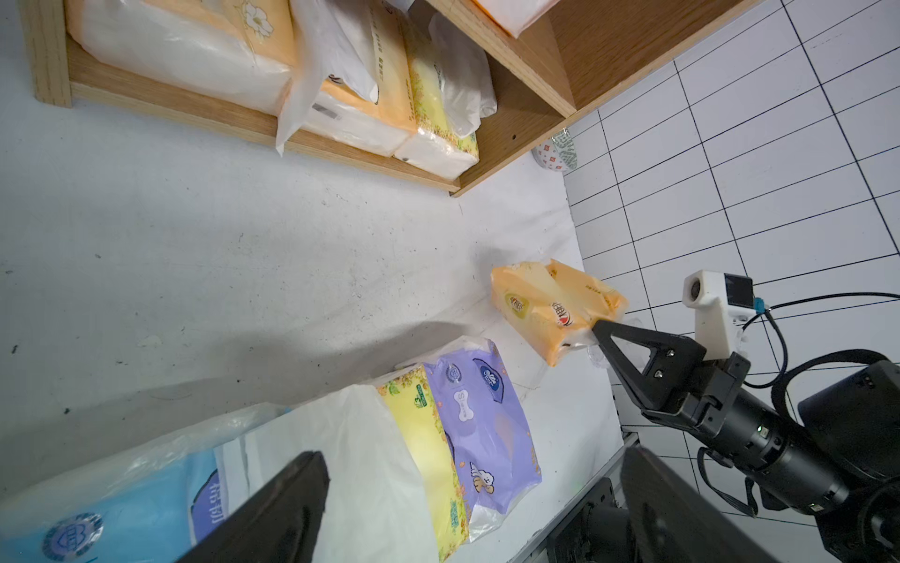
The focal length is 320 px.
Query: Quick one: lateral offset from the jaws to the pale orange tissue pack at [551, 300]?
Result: right: 8.7 cm
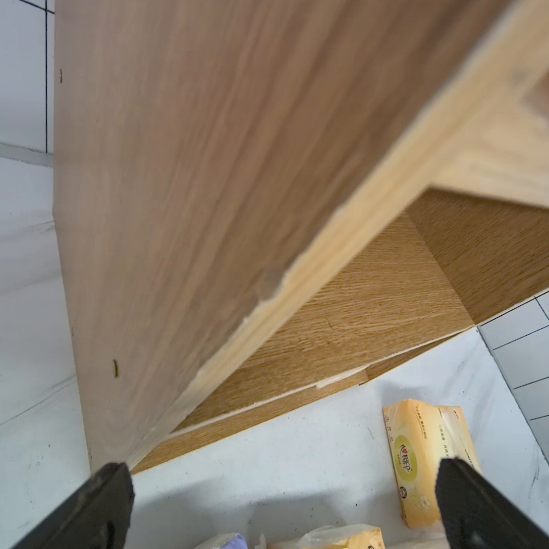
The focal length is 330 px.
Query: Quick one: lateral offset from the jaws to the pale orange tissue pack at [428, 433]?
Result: right: 18.1 cm
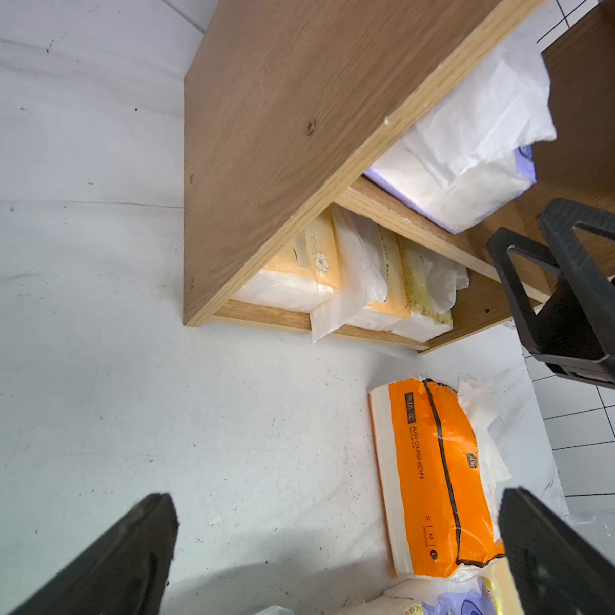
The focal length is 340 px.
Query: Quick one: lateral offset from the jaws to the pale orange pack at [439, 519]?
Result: right: 9.5 cm
